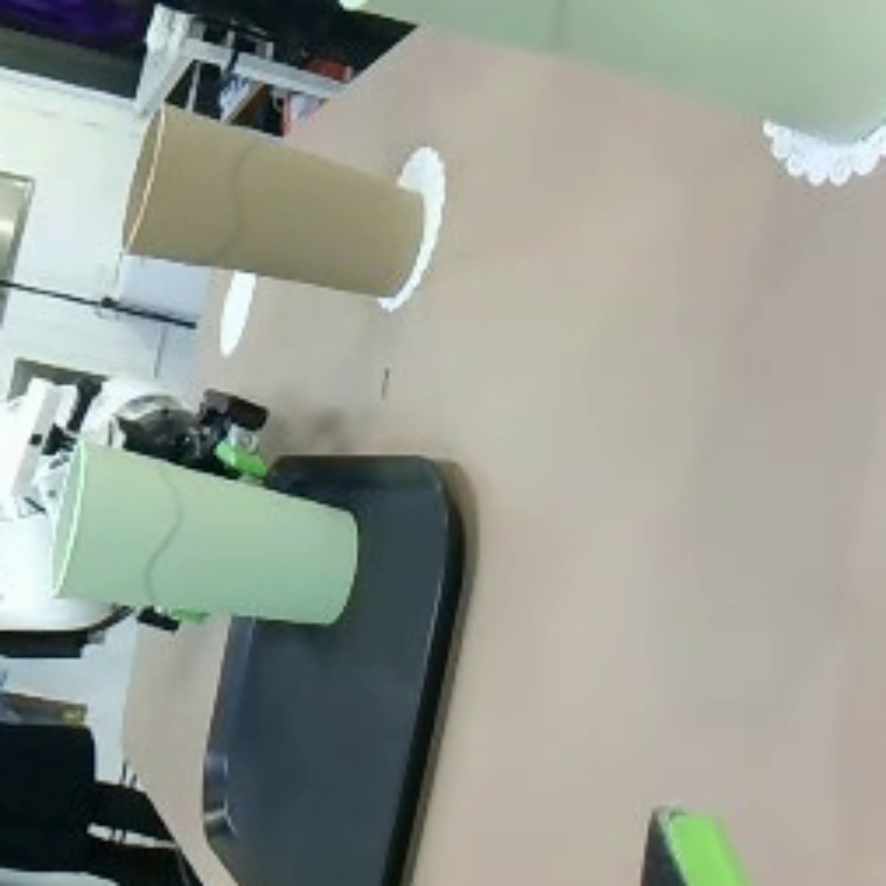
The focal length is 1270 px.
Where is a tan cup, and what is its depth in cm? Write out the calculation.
Pixel: (222, 197)
Edges: (264, 276), (290, 145)
Size in the image = √((290 - 264)² + (276 - 145)²) = 134 px
Physical size ≈ 7.3 cm
Distance = focal length × physical size / size in the image = 1270 × 7.3 / 134 = 69.2 cm
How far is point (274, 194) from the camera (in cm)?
66.0
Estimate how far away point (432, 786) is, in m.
0.549
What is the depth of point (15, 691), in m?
4.458
